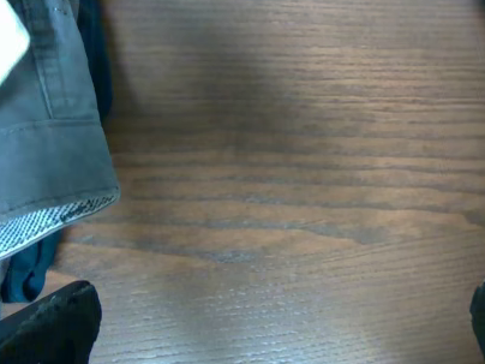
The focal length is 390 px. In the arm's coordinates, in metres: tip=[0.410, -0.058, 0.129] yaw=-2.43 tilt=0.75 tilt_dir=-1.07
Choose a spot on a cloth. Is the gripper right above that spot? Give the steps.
Cloth: pixel (22, 286)
Going straight down, the gripper lands at: (238, 283)
Error right in the image ~ -0.101 m
Error up in the image ~ -0.002 m
Image right, in the arm's axes = (cos(yaw), sin(yaw)) = (cos(-2.43), sin(-2.43)) = (-0.757, -0.653)
Image up, in the arm's axes = (-sin(yaw), cos(yaw)) = (0.653, -0.757)
Move = error right * image right + error up * image up = -0.101 * (-0.757, -0.653) + (-0.002) * (0.653, -0.757) = (0.075, 0.067) m
Target = tip + move = (0.410, -0.058) + (0.075, 0.067) = (0.485, 0.009) m
Length of the move = sqrt(0.075**2 + 0.067**2) = 0.101 m
Lined up (within 0.02 m)? 0.101 >= 0.02, so no
